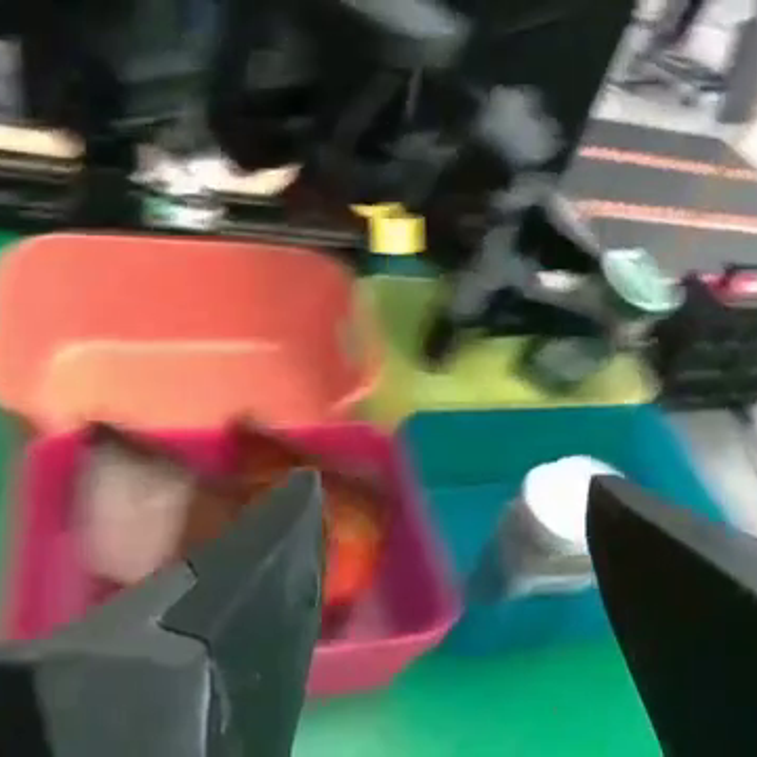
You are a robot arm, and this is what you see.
The distance from the gripper fingertips to the pink tray @ x=350, y=655 is what?
[a] 20.6 cm
[b] 7.2 cm
[c] 12.2 cm
-> a
distance left right from fingers to the yellow tray @ x=480, y=385?
[a] right by 3.9 cm
[b] left by 3.9 cm
-> a
how far in front of the tool tip is the yellow tray @ x=480, y=385, along the approach
[a] 61.3 cm
[b] 122.3 cm
[c] 243.9 cm
[d] 30.7 cm
-> d
